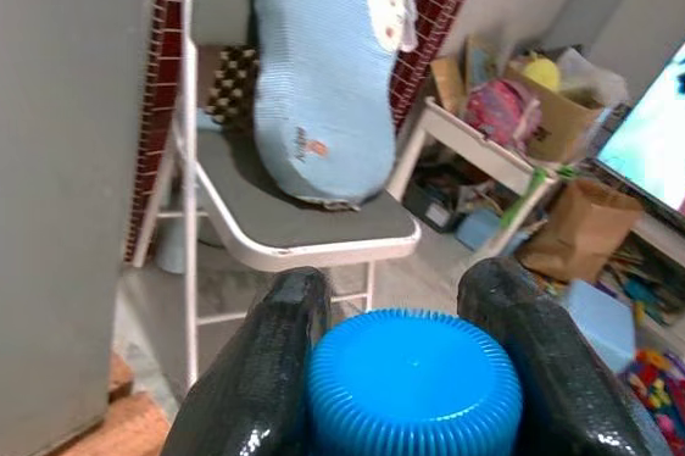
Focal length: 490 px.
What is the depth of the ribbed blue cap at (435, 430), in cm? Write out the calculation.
True size ≈ 2.7 cm
Endpoints: (311, 427), (517, 433)
Apparent size = √((517 - 311)² + (433 - 427)²) = 206 px
Distance from the camera = focal length · true size / apparent size = 490 · 2.7 / 206 = 6.4 cm
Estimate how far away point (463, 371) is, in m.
0.066
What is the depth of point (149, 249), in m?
1.167
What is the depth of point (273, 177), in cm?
84.3
